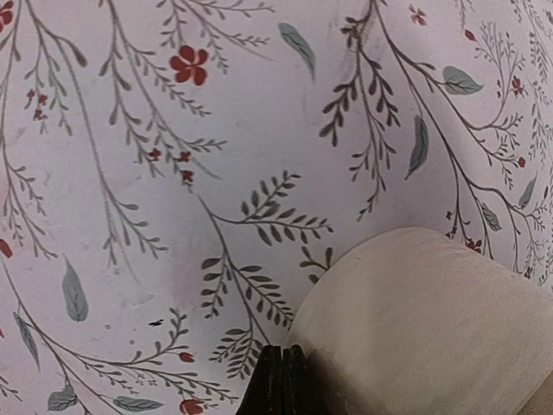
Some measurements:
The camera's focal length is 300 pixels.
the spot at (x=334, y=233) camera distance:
4.4 in
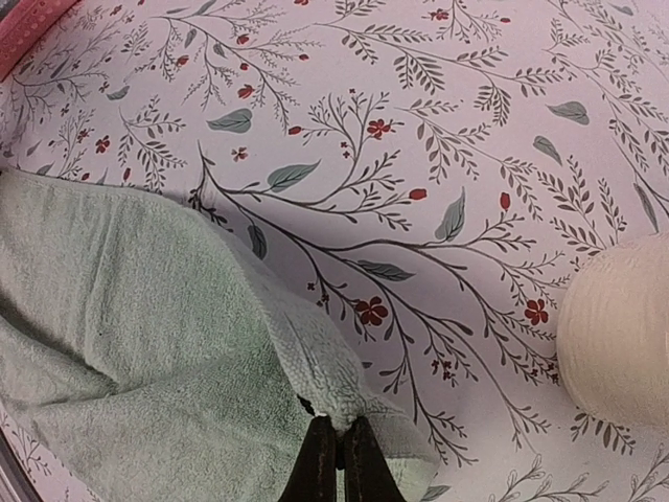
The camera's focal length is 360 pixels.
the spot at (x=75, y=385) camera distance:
7.8 in
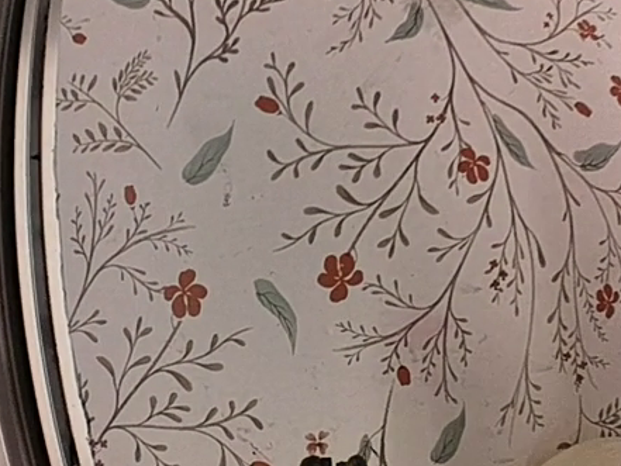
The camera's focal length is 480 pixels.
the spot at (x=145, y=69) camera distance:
8.0 in
